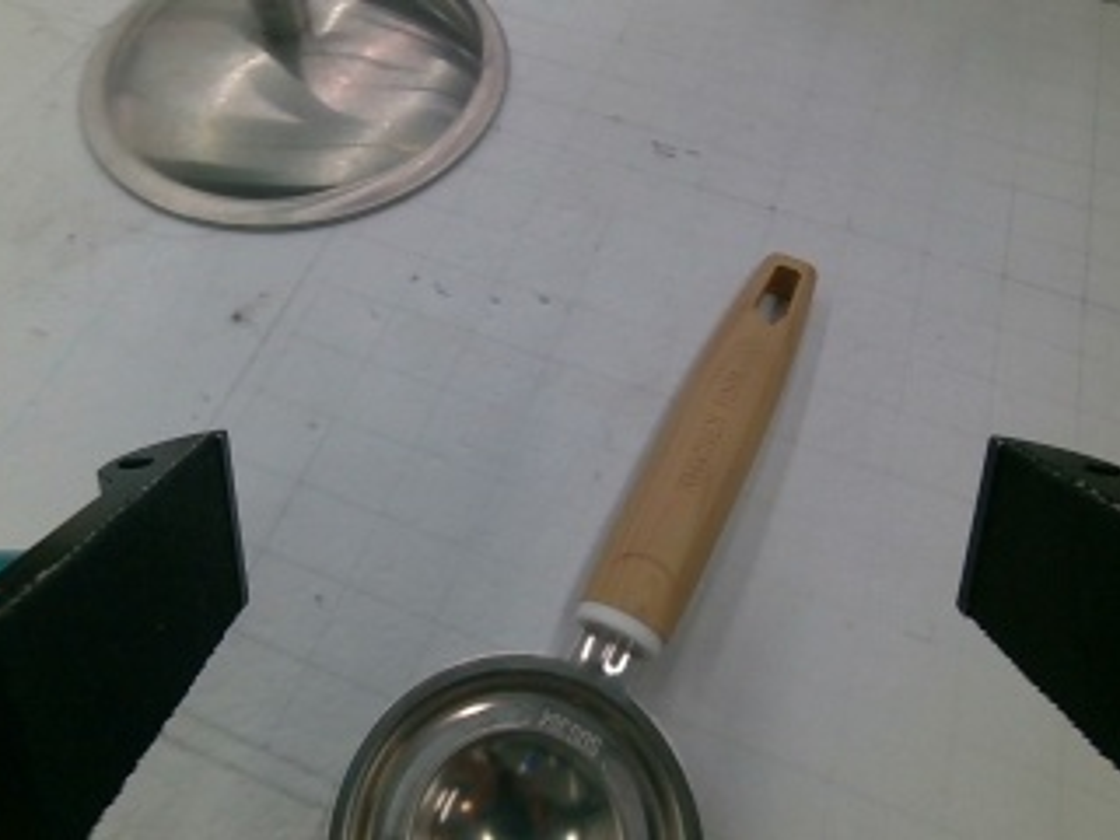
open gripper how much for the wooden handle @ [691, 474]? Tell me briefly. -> About 0.9 in, judging by the image.
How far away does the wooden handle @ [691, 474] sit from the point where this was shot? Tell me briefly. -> I'd estimate 7.0 in.
